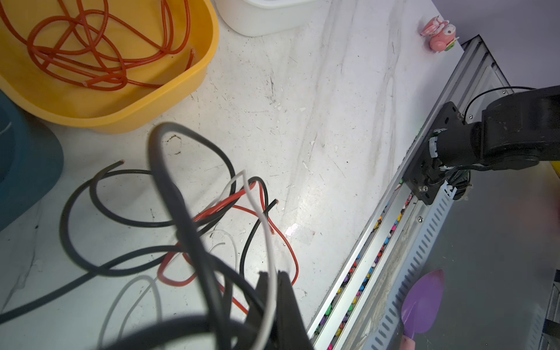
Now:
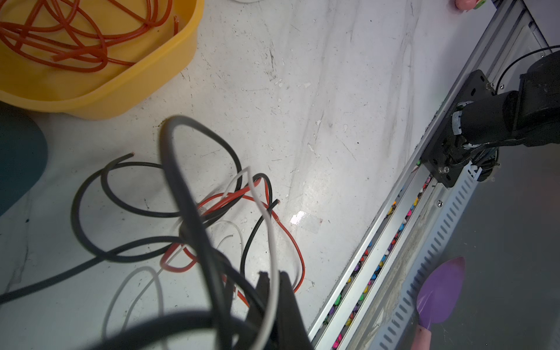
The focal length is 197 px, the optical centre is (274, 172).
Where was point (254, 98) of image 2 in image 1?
[255, 119]
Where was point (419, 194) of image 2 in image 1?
[402, 210]
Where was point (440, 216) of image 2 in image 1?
[421, 231]
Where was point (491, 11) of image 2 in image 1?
[459, 53]
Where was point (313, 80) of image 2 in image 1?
[308, 105]
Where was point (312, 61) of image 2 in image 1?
[307, 88]
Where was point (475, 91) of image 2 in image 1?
[448, 119]
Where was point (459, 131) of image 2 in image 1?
[436, 154]
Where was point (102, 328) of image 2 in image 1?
[99, 335]
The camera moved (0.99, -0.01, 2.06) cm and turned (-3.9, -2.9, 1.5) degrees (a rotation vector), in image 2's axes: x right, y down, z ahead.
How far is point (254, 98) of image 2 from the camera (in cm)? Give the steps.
Same point in image 1: (255, 119)
Lens distortion: small
Corrected for the turn = (255, 119) rotated by (3.9, 2.9, -1.5) degrees = (263, 105)
Disparity in x = 263 − 254 = 9 px, too small to triangulate
Estimated depth ≈ 23.1 cm
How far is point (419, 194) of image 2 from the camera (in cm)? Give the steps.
Same point in image 1: (402, 210)
Lens distortion: small
Corrected for the turn = (402, 210) rotated by (3.9, 2.9, -1.5) degrees = (416, 194)
Disparity in x = 416 − 419 = -3 px, too small to triangulate
Estimated depth ≈ 31.1 cm
